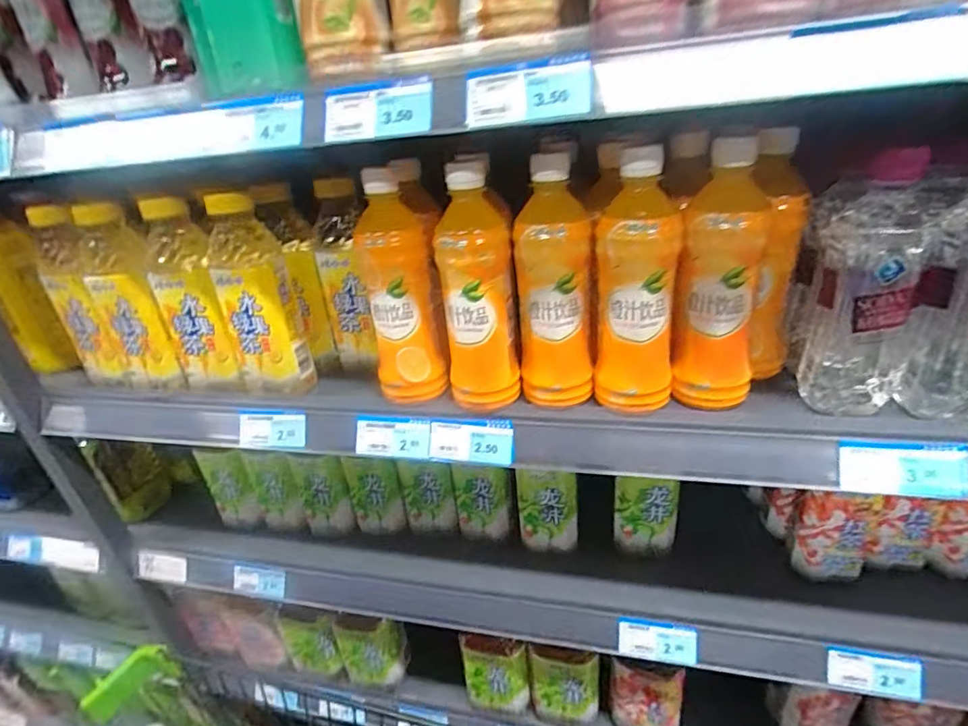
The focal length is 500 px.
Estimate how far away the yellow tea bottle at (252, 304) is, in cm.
49.8
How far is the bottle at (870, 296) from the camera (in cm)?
39.5
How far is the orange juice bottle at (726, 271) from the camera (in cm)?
40.3
